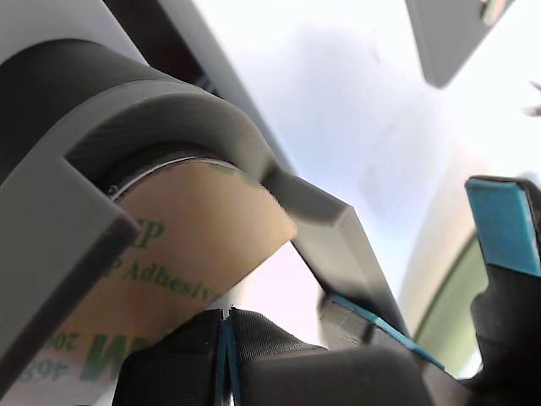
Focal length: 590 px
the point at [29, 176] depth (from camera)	9 centimeters
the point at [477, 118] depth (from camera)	41 centimeters
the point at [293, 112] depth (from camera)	27 centimeters
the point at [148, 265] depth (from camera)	11 centimeters
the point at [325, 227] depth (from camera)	12 centimeters
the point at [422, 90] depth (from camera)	34 centimeters
